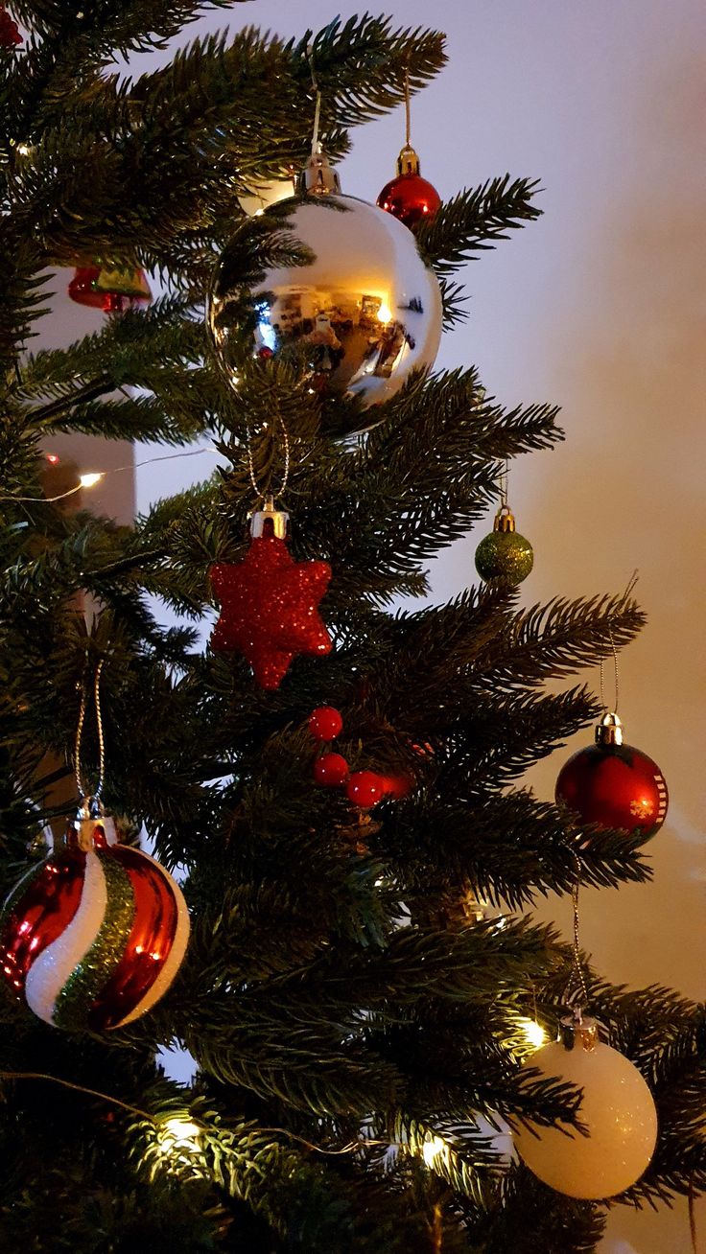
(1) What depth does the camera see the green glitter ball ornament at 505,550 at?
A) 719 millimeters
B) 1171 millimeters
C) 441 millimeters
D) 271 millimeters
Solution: A)
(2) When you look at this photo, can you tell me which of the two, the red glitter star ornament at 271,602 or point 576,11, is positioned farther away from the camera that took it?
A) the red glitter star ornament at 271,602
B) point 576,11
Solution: B)
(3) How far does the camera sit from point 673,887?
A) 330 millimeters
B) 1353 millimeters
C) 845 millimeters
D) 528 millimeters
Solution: C)
